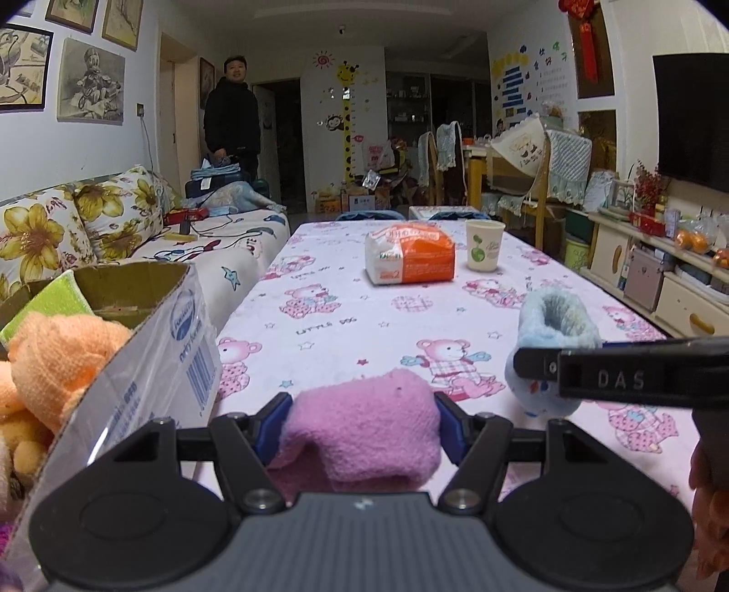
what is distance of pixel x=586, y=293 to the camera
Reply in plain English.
Relative to the camera, pixel x=586, y=293 sits at a depth of 0.44 meters.
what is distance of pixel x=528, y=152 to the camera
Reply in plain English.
Relative to the camera, pixel x=528, y=152 sits at a depth of 1.58 meters.
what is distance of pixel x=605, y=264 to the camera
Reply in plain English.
Relative to the camera, pixel x=605, y=264 sits at a depth of 1.40 meters.
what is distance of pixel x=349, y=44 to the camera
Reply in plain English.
Relative to the camera, pixel x=349, y=44 sits at a depth of 3.05 meters.
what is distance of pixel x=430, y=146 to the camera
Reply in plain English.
Relative to the camera, pixel x=430, y=146 sits at a depth of 2.31 meters.
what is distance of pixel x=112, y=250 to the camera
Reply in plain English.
Relative to the camera, pixel x=112, y=250 sits at a depth of 1.00 meters.
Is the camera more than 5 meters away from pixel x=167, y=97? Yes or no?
No.
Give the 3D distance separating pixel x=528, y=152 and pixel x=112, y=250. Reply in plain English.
Measured point to point, pixel x=528, y=152 and pixel x=112, y=250 are 2.06 meters apart.
